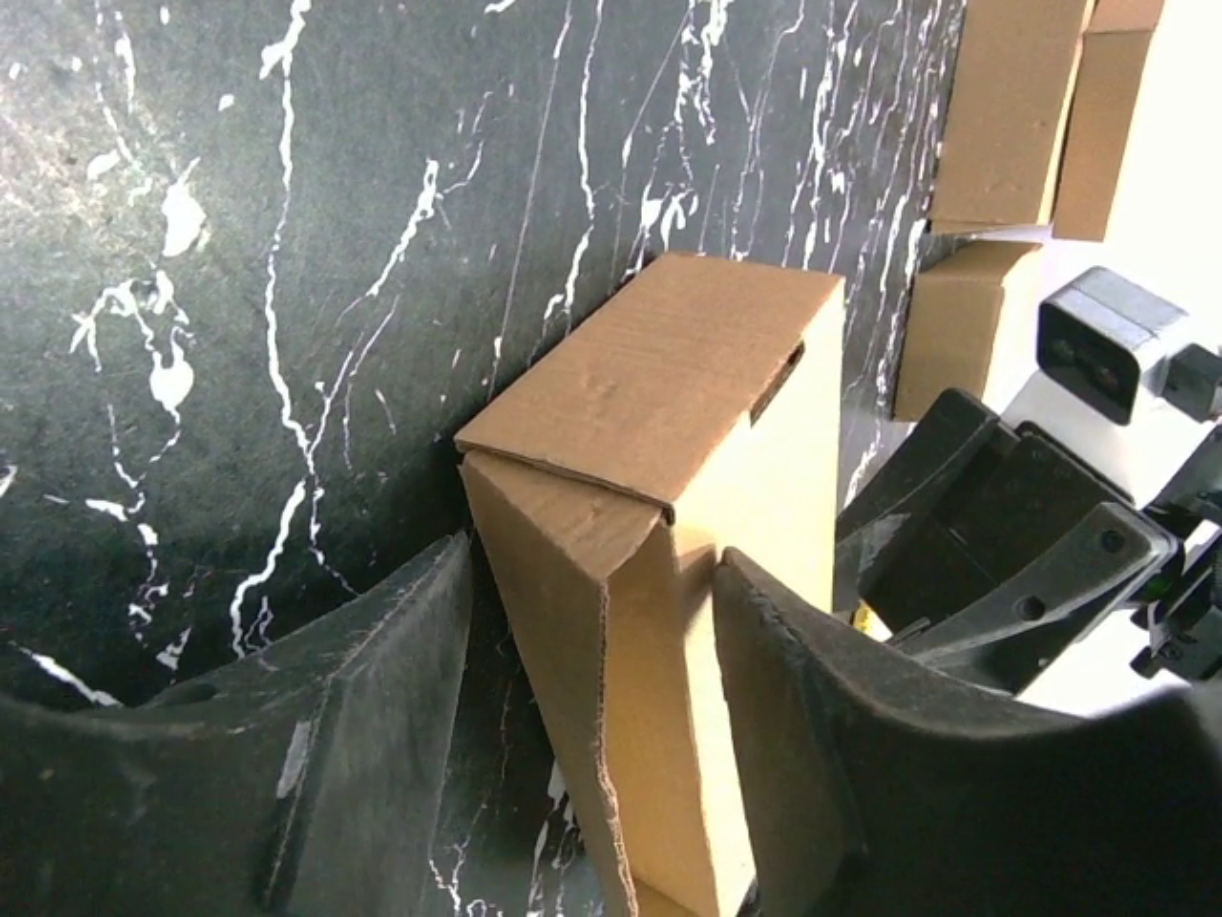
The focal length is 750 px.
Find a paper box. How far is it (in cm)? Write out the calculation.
Pixel: (1020, 48)
Edge pixels: (949, 104), (1063, 125)
Span in pixels = sqrt((1063 - 949)**2 + (125 - 104)**2) = 116 px
Real span ~ 6.3 cm
Distance from the camera = focal length * real span / span in pixels = 750 * 6.3 / 116 = 40.7 cm
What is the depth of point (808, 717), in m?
0.083
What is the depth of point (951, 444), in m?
0.284
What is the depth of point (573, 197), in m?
0.170
